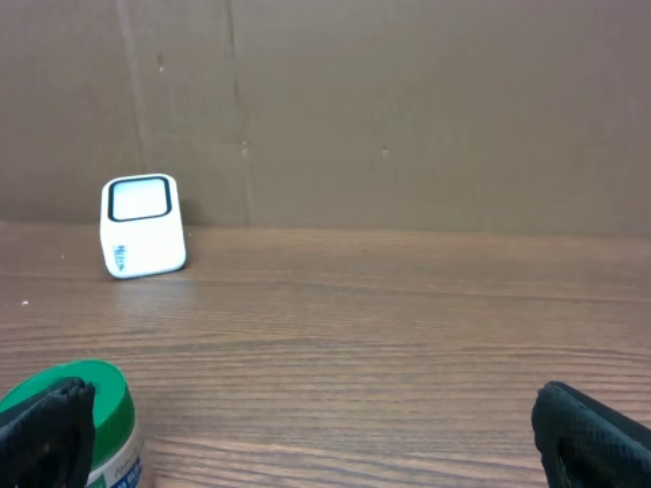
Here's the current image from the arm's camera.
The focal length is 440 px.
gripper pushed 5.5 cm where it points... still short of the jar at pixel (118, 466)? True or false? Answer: true
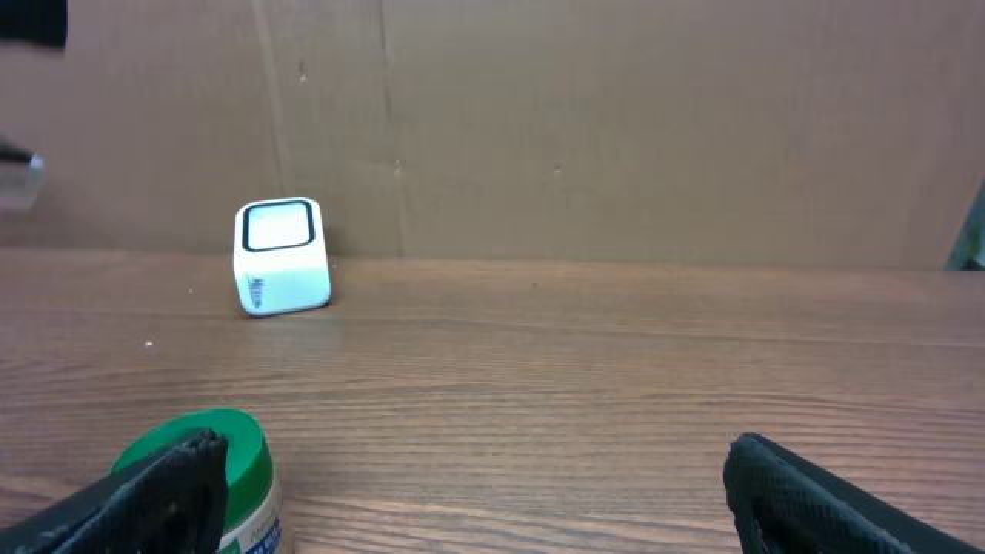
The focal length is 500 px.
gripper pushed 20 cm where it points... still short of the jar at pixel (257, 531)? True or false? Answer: false
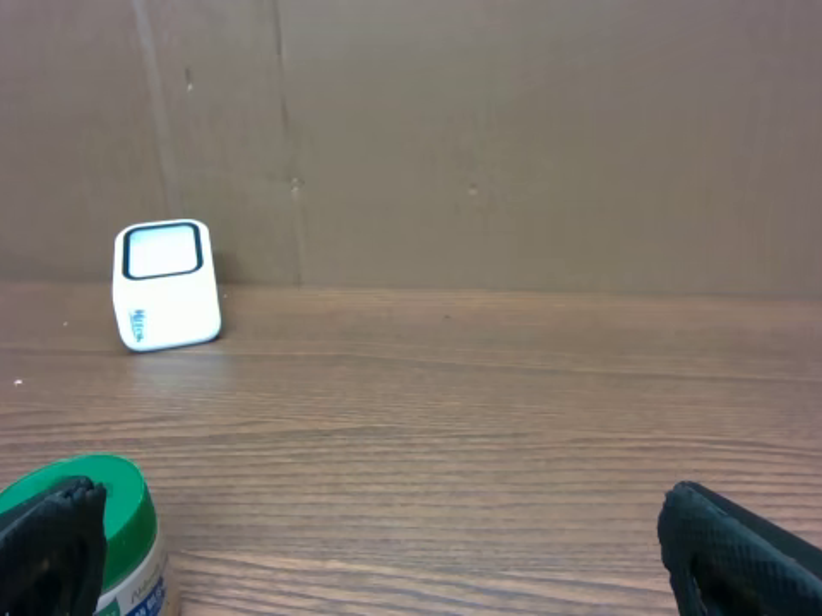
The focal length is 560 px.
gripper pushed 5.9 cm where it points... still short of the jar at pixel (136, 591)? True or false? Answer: true
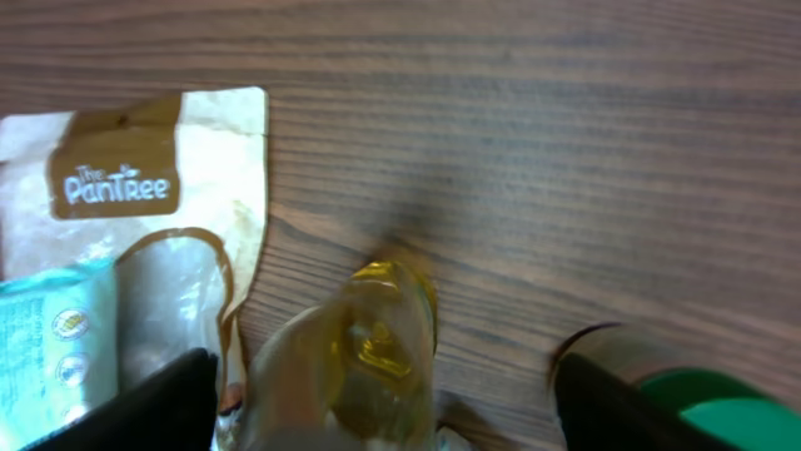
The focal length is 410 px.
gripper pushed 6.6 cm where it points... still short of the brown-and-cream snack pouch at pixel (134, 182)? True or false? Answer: true
